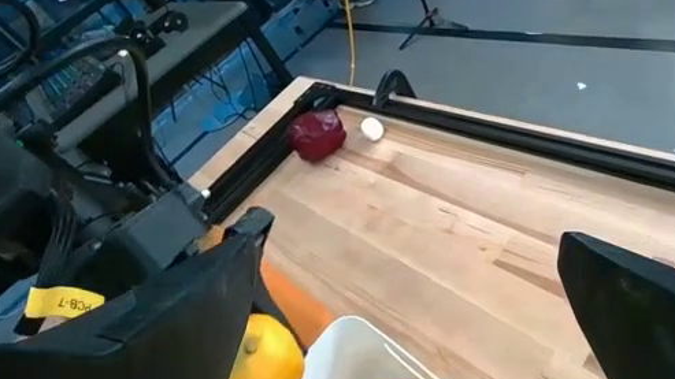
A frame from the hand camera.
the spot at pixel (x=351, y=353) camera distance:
37.9 cm
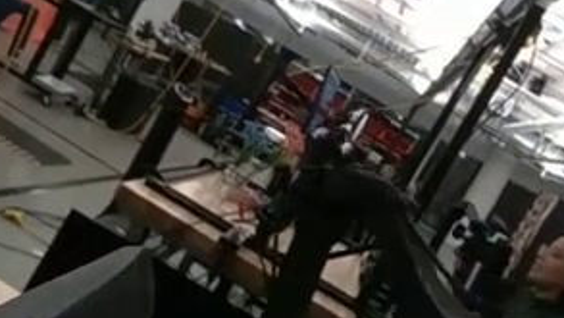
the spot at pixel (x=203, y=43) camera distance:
540.8 cm
